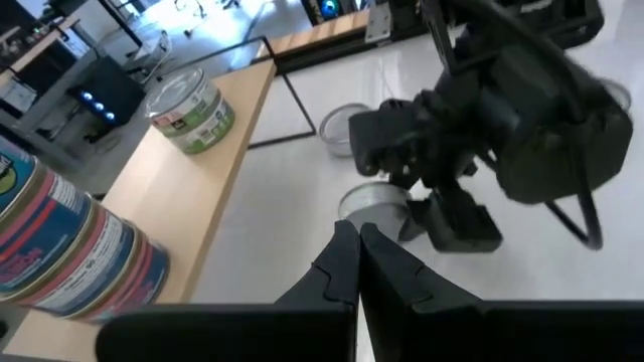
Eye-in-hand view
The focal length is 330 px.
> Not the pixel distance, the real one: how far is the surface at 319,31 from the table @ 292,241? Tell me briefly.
0.58 m
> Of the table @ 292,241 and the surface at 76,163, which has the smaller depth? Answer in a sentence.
The table @ 292,241 is closer.
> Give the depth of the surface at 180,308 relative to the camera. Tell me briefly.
About 0.04 m.
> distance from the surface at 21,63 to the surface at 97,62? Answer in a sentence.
It's about 0.58 m.
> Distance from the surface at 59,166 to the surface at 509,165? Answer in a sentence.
That's roughly 4.07 m.
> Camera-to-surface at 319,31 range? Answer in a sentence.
I'd say 0.81 m.
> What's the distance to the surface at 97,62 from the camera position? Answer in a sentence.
The depth is 3.27 m.
